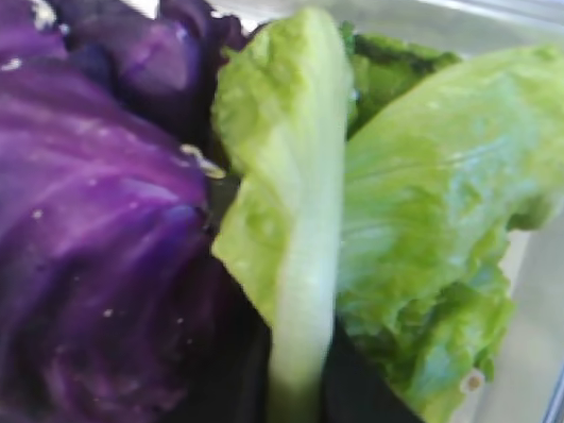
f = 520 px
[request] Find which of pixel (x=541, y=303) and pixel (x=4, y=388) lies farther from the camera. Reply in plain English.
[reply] That would be pixel (x=541, y=303).
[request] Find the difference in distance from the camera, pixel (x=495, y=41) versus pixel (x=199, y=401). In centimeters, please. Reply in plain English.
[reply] Pixel (x=495, y=41) sits 5.0cm further back.
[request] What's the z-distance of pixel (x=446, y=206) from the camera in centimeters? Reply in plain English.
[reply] Pixel (x=446, y=206) sits about 9.5cm away.
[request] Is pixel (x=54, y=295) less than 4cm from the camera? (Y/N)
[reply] N
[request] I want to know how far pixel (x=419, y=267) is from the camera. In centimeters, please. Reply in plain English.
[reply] Somewhere near 9.8cm.
